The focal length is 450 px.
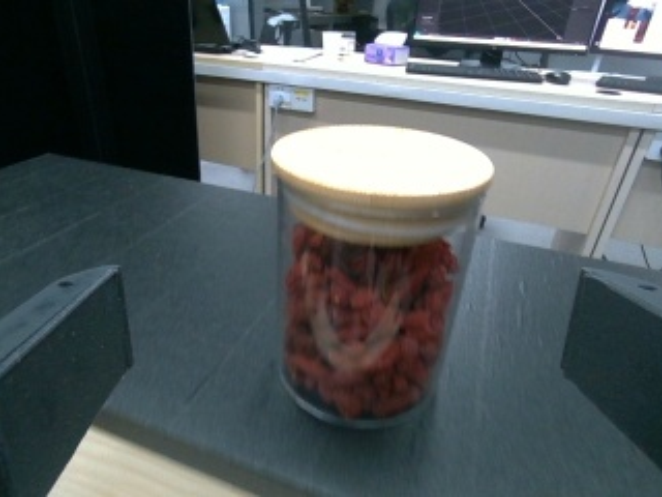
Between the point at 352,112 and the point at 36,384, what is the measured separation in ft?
6.22

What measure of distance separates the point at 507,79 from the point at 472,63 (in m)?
0.33

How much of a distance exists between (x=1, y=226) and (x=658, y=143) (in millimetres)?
1868

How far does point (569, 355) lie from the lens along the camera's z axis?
95 millimetres

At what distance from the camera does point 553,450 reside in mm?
174

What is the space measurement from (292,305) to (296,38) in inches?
104.03

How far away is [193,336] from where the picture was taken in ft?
0.69

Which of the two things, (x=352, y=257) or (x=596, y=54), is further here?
(x=596, y=54)

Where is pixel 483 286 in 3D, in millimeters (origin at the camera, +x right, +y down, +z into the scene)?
(91, 23, 276)

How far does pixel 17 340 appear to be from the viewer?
62 mm

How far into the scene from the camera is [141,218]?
1.049 ft

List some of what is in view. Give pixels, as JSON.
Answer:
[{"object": "clear glass jar", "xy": [379, 274]}]

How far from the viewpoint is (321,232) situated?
15.2 cm

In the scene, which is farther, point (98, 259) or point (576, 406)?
point (98, 259)

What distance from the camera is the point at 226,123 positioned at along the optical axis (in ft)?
6.50

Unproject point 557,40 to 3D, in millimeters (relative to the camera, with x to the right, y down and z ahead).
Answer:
(982, -906, 2008)

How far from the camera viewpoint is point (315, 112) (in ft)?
6.27

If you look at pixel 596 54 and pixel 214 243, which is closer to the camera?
pixel 214 243
